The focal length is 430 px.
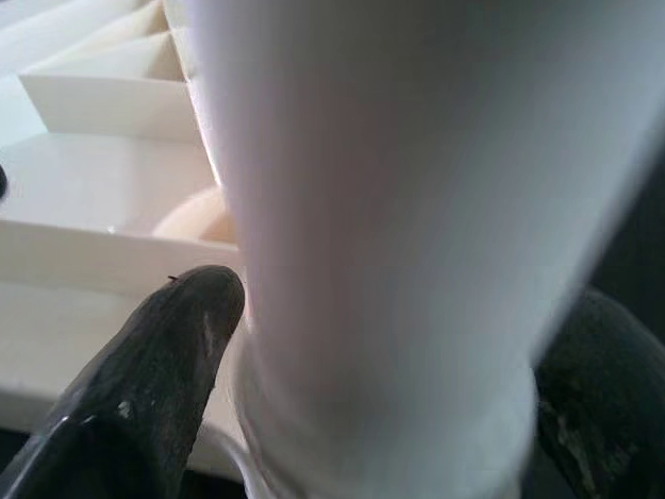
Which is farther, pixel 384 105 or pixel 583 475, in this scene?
pixel 583 475

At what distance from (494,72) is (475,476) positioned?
5.8cm

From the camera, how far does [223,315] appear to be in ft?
0.269

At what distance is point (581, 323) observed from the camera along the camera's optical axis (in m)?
0.060

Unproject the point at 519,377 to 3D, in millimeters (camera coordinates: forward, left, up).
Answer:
(63, -27, -19)

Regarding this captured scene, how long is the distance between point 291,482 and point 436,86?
0.064 m

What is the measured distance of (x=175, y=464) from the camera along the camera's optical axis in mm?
66

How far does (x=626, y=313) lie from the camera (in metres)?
0.072

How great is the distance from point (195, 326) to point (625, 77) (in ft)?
0.268

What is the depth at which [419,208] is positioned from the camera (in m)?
0.051

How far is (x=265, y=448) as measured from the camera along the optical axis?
74mm

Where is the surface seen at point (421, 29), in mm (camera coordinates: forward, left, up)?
(46, -10, 24)

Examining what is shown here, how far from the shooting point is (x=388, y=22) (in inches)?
1.82

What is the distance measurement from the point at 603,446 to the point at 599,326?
0.021 meters

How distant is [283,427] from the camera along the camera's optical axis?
0.069 meters

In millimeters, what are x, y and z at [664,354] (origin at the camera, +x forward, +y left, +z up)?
(64, -49, -16)

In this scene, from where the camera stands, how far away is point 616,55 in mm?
60
